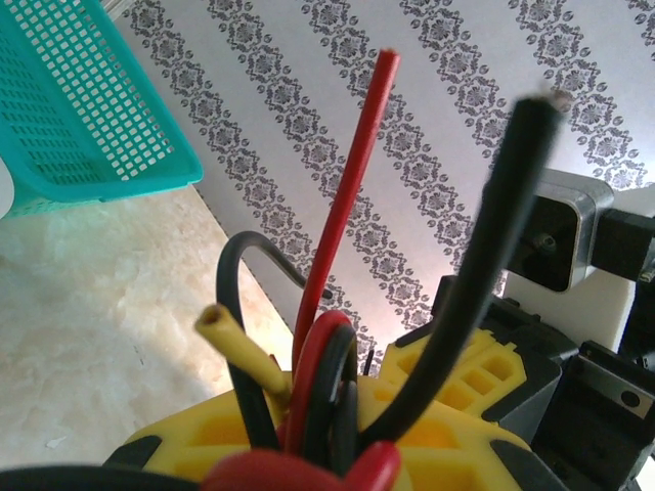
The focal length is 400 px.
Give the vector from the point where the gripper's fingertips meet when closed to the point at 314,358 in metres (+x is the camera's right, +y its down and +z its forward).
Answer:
(-0.002, -0.015, -0.023)

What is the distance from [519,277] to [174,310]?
408 mm

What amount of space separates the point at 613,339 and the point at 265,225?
64.5cm

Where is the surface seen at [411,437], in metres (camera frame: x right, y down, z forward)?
(0.017, 0.034, 0.073)

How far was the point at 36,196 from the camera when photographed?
0.275 metres

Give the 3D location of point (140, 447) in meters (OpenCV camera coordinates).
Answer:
(-0.028, 0.031, 0.062)

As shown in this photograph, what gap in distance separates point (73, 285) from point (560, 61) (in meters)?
0.726

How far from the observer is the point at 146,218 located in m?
0.532

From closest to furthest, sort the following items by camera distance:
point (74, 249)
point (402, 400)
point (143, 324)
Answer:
point (402, 400), point (74, 249), point (143, 324)

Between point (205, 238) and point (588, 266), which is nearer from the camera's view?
point (588, 266)

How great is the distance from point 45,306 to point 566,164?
735 millimetres

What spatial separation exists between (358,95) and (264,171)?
21.2 cm

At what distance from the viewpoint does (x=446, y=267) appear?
73.1 centimetres

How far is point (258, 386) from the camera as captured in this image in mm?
71

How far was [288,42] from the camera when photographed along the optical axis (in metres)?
0.673

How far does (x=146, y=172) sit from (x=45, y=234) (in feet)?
0.490

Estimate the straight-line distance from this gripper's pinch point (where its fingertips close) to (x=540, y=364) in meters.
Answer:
0.099

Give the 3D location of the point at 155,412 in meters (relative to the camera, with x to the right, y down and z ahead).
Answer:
(-0.161, 0.159, 0.389)

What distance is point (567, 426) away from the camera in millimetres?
165

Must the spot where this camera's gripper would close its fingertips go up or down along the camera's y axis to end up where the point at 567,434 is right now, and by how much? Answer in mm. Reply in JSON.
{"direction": "down", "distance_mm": 43}

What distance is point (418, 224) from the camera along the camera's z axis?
0.718 m

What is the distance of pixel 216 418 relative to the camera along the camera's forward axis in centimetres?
7.2

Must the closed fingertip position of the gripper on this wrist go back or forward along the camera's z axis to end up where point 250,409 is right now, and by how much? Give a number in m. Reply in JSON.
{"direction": "back", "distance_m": 0.023}

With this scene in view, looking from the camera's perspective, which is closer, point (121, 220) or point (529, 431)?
point (529, 431)

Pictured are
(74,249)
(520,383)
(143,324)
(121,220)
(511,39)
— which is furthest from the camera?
(511,39)

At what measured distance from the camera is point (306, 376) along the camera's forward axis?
0.069m

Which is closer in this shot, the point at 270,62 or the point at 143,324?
the point at 143,324
